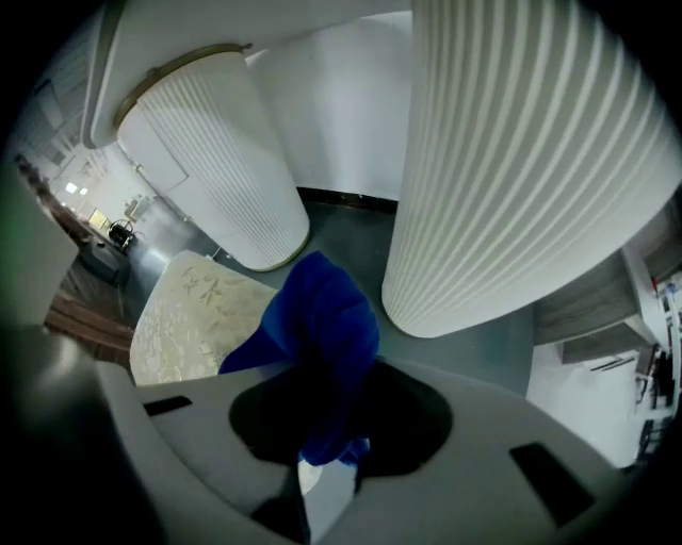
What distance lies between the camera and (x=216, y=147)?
0.262 m

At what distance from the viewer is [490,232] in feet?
0.366

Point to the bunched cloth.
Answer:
(322, 318)

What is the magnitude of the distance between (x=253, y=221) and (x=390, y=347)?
598 mm

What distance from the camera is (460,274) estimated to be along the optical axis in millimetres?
172

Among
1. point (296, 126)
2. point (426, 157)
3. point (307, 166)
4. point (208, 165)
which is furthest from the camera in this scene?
point (307, 166)

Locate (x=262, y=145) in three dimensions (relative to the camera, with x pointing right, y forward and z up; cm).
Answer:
(-23.3, 36.2, 36.6)

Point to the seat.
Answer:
(197, 314)

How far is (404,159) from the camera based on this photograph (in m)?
0.483

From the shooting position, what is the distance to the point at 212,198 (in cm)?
34.2

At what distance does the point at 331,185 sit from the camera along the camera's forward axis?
0.721 meters

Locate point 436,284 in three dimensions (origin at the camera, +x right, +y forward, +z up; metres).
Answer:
(0.136, 0.219, -0.018)

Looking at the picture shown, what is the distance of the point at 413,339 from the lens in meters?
0.472

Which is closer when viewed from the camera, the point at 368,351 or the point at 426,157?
the point at 368,351

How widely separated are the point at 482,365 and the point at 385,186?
76.7 centimetres

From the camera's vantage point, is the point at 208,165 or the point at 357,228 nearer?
the point at 208,165

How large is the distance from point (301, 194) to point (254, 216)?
0.476 m

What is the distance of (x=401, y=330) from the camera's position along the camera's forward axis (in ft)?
1.566

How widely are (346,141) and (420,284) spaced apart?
581 mm
